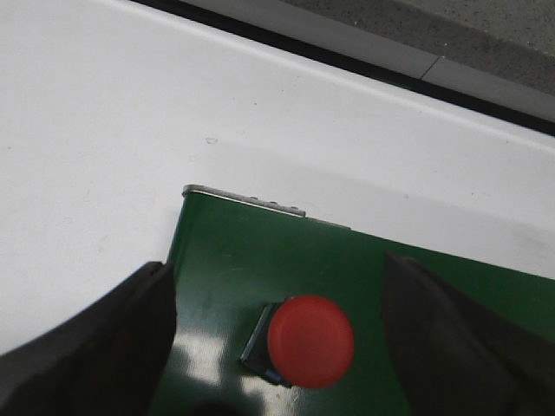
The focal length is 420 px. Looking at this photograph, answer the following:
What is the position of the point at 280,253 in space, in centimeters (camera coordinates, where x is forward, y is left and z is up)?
(26.9, -0.1, -4.1)

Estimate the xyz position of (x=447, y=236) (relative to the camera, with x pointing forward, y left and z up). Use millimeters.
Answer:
(376, -149, -42)

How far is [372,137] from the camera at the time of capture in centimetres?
39.9

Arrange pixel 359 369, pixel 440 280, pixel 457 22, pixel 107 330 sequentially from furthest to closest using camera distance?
1. pixel 457 22
2. pixel 359 369
3. pixel 440 280
4. pixel 107 330

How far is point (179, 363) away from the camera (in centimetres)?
23.6

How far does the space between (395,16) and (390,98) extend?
0.295 feet

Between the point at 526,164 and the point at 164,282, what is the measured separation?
0.425 metres

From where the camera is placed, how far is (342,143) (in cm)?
38.9

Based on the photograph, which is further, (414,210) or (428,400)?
(414,210)

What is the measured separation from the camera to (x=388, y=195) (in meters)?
0.379

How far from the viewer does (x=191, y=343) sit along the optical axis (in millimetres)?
241

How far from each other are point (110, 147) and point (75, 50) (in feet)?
0.315

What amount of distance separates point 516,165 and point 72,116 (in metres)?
0.409

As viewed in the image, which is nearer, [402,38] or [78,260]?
[78,260]

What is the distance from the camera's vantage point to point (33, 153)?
32.5 cm

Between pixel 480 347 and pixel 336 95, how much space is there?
0.352 m

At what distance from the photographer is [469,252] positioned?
14.76 inches

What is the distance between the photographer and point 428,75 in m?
0.413

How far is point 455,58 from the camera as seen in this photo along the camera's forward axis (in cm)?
37.7

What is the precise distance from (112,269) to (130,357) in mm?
241

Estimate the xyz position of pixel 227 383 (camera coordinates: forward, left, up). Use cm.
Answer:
(23.7, 2.8, -10.8)

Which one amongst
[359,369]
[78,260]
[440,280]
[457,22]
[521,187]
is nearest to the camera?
[440,280]

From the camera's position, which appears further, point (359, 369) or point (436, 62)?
point (436, 62)
